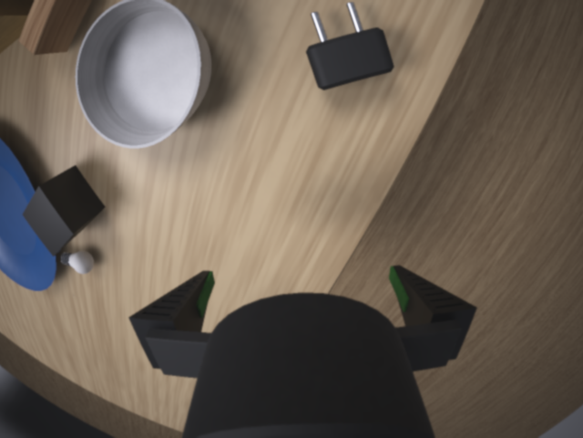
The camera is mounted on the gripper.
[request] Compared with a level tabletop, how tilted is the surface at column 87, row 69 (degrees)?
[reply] 83
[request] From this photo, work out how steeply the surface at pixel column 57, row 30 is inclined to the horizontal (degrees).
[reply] 90
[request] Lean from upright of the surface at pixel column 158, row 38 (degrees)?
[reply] 90
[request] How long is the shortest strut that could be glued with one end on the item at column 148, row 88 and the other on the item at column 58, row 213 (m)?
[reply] 0.062
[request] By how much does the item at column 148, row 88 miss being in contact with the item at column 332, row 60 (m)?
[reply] 0.050
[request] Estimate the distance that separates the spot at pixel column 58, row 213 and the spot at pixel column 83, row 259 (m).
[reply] 0.068
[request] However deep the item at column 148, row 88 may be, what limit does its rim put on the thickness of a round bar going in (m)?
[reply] 0.080
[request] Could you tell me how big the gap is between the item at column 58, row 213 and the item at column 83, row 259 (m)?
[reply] 0.017
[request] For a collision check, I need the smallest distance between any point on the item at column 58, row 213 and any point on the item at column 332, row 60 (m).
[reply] 0.179
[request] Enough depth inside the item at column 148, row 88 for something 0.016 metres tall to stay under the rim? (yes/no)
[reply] yes
